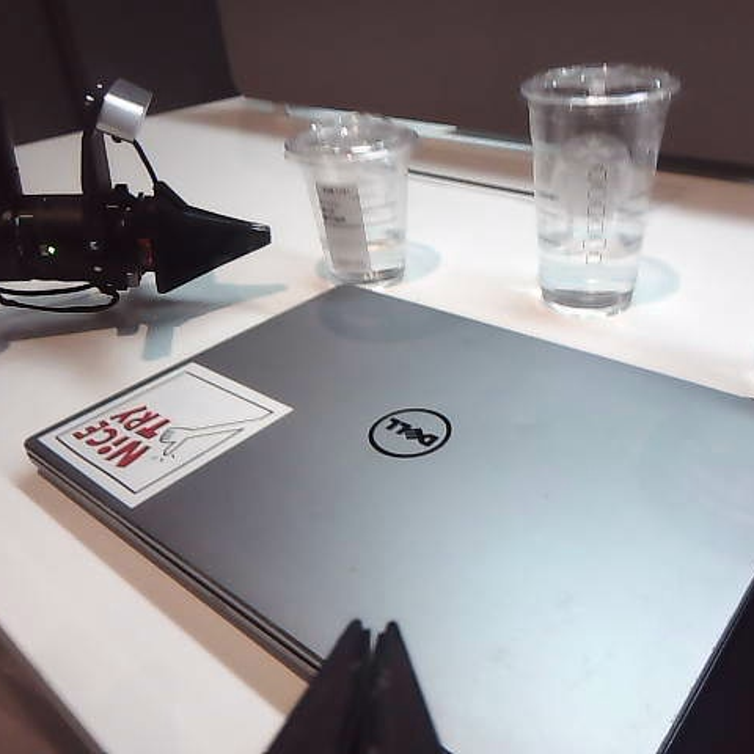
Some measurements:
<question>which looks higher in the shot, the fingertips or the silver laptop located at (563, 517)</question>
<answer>the silver laptop located at (563, 517)</answer>
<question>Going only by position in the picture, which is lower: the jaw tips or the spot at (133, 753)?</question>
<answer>the spot at (133, 753)</answer>
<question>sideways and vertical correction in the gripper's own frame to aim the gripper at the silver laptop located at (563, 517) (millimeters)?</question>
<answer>right by 54 mm, down by 117 mm</answer>
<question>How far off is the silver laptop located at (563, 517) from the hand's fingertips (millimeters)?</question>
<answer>200 mm</answer>
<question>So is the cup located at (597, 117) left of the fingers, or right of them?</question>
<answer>right</answer>
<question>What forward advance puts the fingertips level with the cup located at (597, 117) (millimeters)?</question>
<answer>365 mm</answer>
